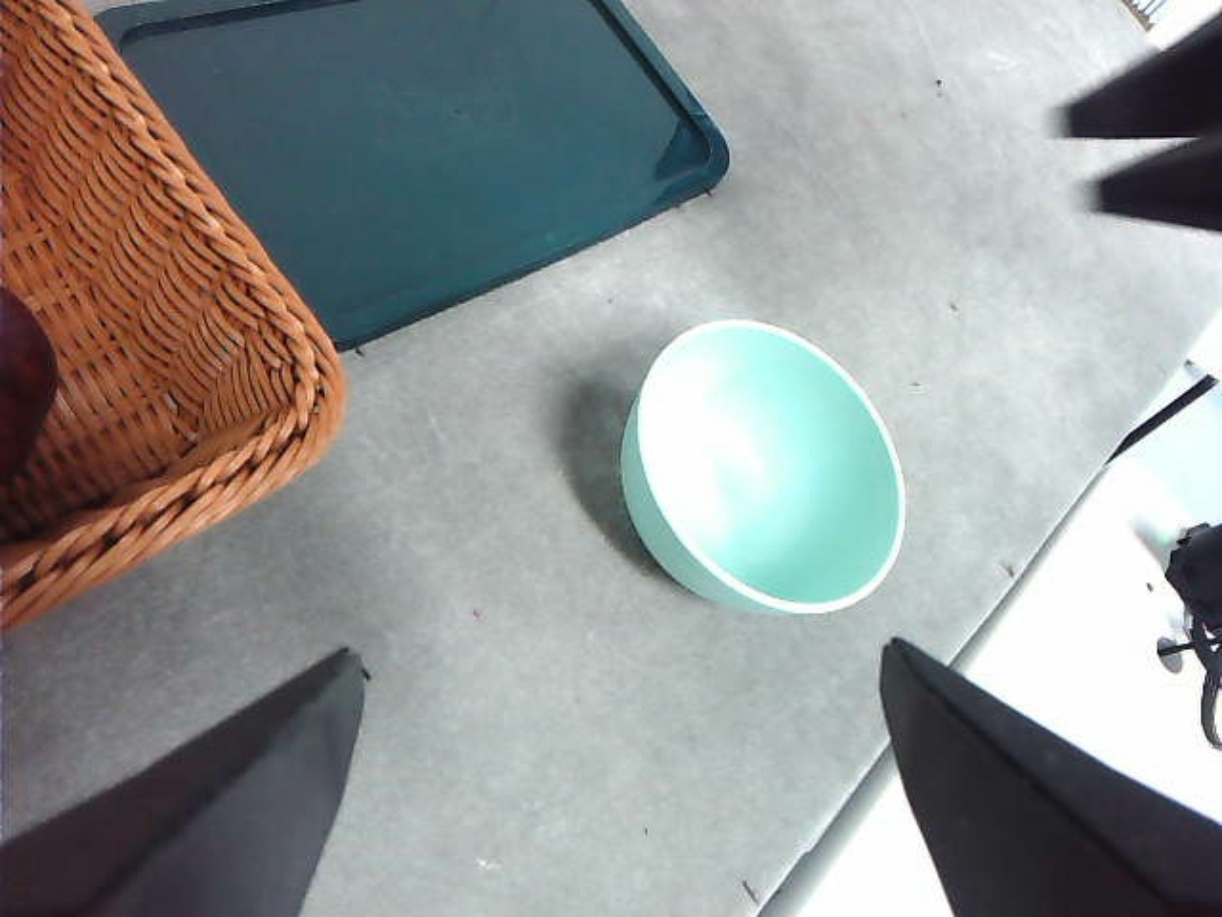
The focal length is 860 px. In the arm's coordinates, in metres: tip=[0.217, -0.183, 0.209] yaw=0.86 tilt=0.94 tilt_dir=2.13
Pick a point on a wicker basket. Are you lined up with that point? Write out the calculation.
Wicker basket: at (201, 381)
Going straight down, the gripper lands at: (404, 834)
Gap right in the picture ≈ -0.086 m
Gap up in the picture ≈ 0.126 m
Picture right, in the arm's axes = (cos(yaw), sin(yaw)) = (cos(0.86), sin(0.86)) = (0.652, 0.758)
Picture up, in the arm's axes = (-sin(yaw), cos(yaw)) = (-0.758, 0.652)
Move = gap right × picture right + gap up × picture up = -0.086 × (0.652, 0.758) + 0.126 × (-0.758, 0.652) = (-0.152, 0.017) m
Target = tip + move = (0.217, -0.183) + (-0.152, 0.017) = (0.065, -0.166) m
Distance to move = √((-0.152)² + 0.017²) = 0.153 m
Lined up (within 0.02 m)? 0.153 ≥ 0.02, so no
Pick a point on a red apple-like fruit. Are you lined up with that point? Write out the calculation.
Red apple-like fruit: at (27, 358)
Going straight down, the gripper lands at: (404, 834)
Gap right in the picture ≈ -0.121 m
Gap up in the picture ≈ 0.099 m
Picture right, in the arm's axes = (cos(yaw), sin(yaw)) = (cos(0.86), sin(0.86)) = (0.652, 0.758)
Picture up, in the arm's axes = (-sin(yaw), cos(yaw)) = (-0.758, 0.652)
Move = gap right × picture right + gap up × picture up = -0.121 × (0.652, 0.758) + 0.099 × (-0.758, 0.652) = (-0.154, -0.027) m
Target = tip + move = (0.217, -0.183) + (-0.154, -0.027) = (0.063, -0.210) m
Distance to move = √((-0.154)² + (-0.027)²) = 0.156 m
Lined up (within 0.02 m)? 0.156 ≥ 0.02, so no
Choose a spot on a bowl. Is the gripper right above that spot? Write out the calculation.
Bowl: at (760, 476)
Going straight down, the gripper lands at: (404, 834)
Gap right in the picture ≈ 0.142 m
Gap up in the picture ≈ 0.158 m
Picture right, in the arm's axes = (cos(yaw), sin(yaw)) = (cos(0.86), sin(0.86)) = (0.652, 0.758)
Picture up, in the arm's axes = (-sin(yaw), cos(yaw)) = (-0.758, 0.652)
Move = gap right × picture right + gap up × picture up = 0.142 × (0.652, 0.758) + 0.158 × (-0.758, 0.652) = (-0.027, 0.211) m
Target = tip + move = (0.217, -0.183) + (-0.027, 0.211) = (0.190, 0.028) m
Distance to move = √((-0.027)² + 0.211²) = 0.213 m
Lined up (within 0.02 m)? 0.213 ≥ 0.02, so no
